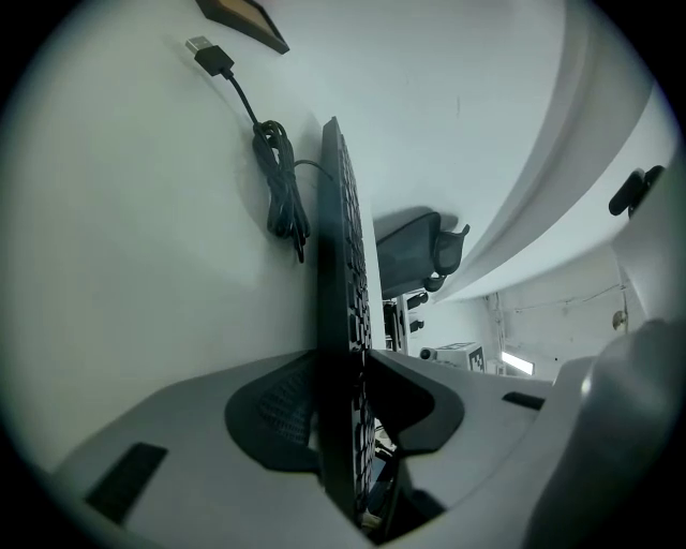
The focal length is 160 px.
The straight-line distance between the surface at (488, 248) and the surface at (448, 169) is 99.4 cm.
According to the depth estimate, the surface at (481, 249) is 102.8 cm from the camera.
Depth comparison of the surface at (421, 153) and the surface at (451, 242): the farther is the surface at (451, 242).
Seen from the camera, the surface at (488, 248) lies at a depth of 100.6 cm.
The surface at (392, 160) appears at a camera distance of 39.4 cm.
